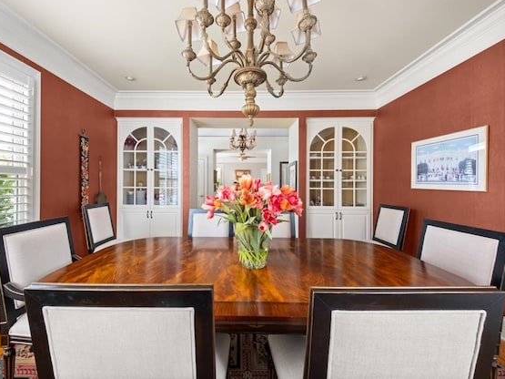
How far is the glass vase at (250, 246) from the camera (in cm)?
131.7
